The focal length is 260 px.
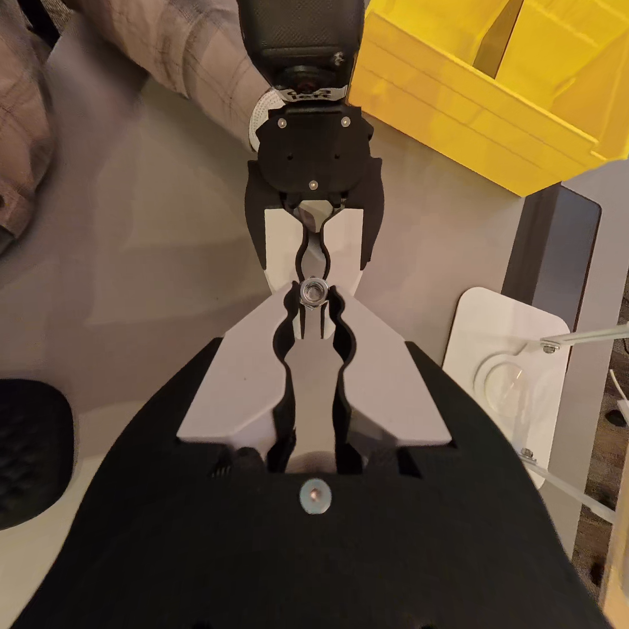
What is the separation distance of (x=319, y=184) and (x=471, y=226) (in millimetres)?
265

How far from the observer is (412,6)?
356 mm

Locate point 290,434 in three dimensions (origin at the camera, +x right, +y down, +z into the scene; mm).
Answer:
(-26, 129, 283)

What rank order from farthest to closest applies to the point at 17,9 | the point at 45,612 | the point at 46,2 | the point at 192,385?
1. the point at 46,2
2. the point at 17,9
3. the point at 192,385
4. the point at 45,612

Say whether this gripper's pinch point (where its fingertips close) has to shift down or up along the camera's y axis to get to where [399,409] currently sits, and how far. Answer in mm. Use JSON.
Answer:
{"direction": "down", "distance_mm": 40}

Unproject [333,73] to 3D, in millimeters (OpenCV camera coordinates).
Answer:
(8, -100, 110)

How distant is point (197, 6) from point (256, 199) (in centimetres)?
18.2

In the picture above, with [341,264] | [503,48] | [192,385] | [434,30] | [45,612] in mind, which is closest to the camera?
[45,612]

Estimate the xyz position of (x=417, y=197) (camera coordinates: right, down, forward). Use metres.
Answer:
(0.131, -0.148, 0.334)

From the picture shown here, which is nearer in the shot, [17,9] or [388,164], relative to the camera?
[17,9]

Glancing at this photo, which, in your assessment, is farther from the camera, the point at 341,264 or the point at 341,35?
the point at 341,264

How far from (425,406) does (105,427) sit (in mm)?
312

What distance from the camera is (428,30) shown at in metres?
0.357

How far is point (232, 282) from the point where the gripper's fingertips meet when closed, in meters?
0.166

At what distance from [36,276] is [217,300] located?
0.563 ft

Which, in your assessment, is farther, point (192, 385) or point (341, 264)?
point (341, 264)

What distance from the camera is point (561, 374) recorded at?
1.117 ft

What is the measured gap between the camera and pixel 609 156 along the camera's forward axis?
267 mm

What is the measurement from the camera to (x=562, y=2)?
12.23 inches

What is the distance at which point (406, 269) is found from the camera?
0.324m

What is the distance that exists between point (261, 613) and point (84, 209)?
360 mm

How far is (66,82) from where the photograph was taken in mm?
277

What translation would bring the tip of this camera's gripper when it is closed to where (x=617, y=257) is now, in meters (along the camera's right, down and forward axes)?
(0.430, -0.067, 0.223)

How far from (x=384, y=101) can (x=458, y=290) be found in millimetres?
239

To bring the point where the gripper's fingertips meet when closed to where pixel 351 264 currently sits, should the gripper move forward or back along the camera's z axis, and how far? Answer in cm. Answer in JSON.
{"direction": "forward", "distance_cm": 2.7}

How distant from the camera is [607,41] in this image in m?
0.324

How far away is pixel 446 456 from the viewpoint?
2.37 inches
